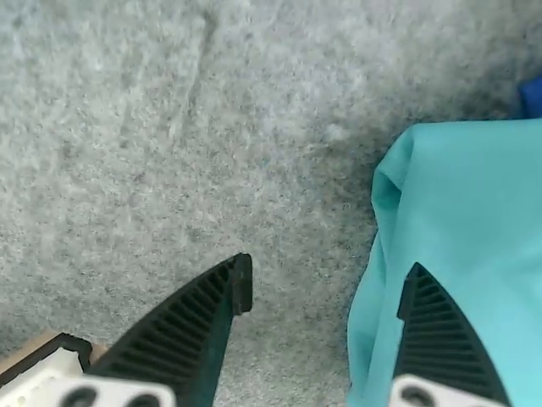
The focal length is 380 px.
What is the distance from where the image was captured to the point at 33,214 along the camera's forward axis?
17.4 centimetres

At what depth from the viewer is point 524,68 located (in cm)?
15.7

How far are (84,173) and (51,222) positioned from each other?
1.19 inches

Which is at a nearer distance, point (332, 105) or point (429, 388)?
point (429, 388)

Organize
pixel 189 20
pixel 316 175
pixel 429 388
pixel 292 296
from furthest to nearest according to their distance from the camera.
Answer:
pixel 292 296, pixel 316 175, pixel 189 20, pixel 429 388

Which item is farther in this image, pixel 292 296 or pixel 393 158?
pixel 292 296

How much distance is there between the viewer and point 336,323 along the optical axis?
0.203 meters

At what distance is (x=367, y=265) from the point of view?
0.190 m

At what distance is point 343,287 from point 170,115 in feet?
0.384

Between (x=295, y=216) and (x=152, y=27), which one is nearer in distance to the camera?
(x=152, y=27)

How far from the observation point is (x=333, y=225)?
0.181 m

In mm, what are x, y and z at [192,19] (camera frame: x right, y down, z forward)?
(-33, -71, 147)

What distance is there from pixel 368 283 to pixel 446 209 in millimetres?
54

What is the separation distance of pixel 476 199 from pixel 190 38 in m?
0.125

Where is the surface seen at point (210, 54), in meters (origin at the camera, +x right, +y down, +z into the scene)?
(-0.027, -0.059, 0.152)

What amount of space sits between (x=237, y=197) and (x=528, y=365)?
0.148 metres

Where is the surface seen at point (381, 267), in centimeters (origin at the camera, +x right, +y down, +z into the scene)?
(4.5, 2.8, 17.0)

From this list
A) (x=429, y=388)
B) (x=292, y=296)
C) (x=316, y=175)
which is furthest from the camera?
(x=292, y=296)

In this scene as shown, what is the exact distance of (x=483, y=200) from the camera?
5.60 inches

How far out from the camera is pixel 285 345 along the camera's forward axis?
0.207 metres

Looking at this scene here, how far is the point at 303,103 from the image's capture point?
0.525 ft

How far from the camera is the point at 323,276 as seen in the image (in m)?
0.192

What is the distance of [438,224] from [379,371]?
0.238 feet
